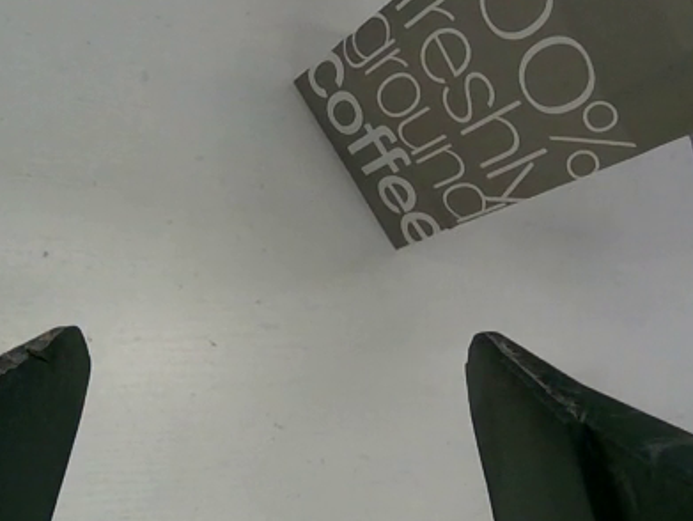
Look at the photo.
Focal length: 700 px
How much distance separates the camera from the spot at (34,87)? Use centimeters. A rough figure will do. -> 34cm
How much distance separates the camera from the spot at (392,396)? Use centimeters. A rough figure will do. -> 42cm
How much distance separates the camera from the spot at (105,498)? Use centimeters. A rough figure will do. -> 31cm
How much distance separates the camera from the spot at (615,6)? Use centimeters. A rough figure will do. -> 30cm
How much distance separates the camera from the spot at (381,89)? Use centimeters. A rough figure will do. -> 40cm
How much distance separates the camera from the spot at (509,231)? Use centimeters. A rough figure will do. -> 54cm
